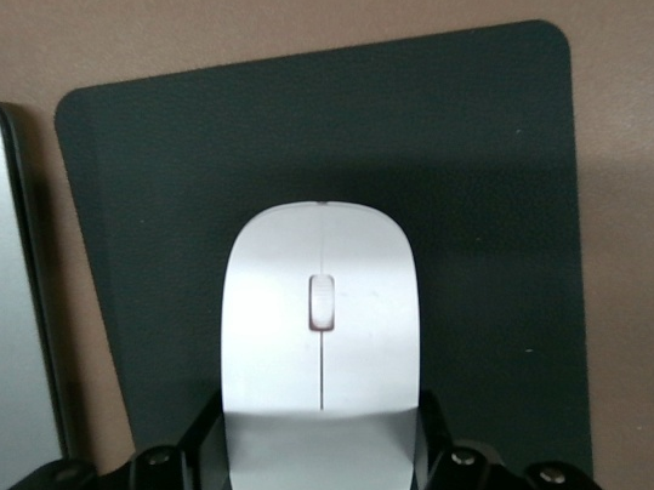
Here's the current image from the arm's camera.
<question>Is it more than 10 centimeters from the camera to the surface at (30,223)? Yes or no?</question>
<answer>Yes.</answer>
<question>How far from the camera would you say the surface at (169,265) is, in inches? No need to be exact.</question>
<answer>6 inches.</answer>
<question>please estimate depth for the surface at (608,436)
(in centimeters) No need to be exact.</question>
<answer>16 centimeters.</answer>
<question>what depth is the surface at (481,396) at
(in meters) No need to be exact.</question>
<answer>0.16 meters.</answer>
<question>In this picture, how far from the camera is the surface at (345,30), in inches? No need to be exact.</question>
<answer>6 inches.</answer>
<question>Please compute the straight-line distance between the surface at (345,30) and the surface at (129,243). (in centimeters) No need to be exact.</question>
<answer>10 centimeters.</answer>
